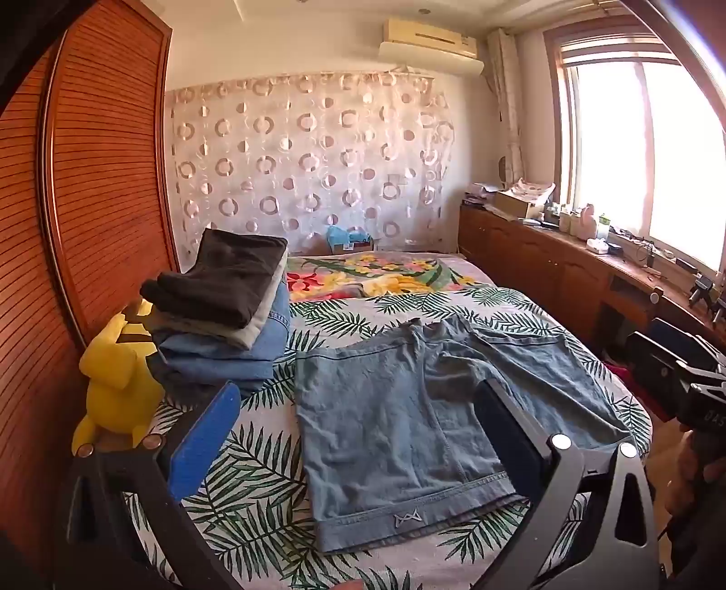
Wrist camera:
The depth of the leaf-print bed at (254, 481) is 8.6 in.
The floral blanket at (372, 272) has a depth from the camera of 52.8 in.
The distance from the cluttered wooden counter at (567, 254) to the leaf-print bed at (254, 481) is 65.7 in.
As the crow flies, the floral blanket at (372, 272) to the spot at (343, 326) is 35.7 in.
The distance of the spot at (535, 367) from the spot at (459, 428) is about 6.9 in.
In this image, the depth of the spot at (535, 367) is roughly 13.6 in.
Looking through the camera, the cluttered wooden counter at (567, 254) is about 47.7 in away.
